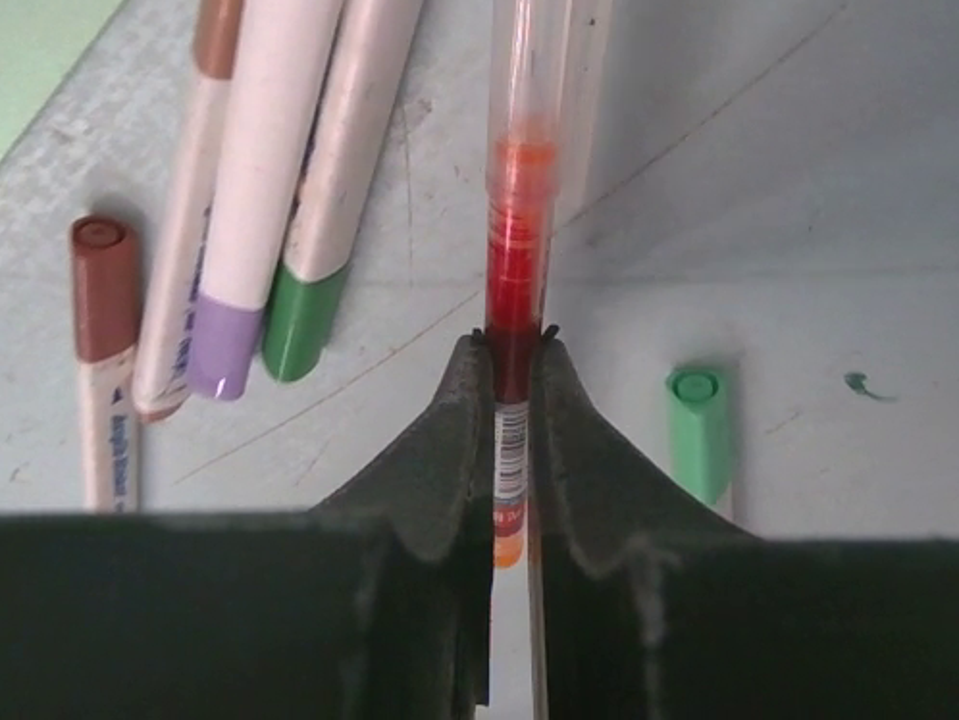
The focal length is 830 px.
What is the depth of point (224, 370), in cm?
16.8
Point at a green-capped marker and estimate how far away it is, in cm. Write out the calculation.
Position in the image: (303, 305)
Opposite edges: (268, 312), (331, 327)
Apparent span = √((331 - 268)² + (327 - 312)²) = 65 px
Physical span ≈ 1.3 cm
Depth = focal length × physical span / apparent span = 830 × 1.3 / 65 = 16.6 cm
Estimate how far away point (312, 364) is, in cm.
17.2
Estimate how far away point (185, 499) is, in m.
0.219
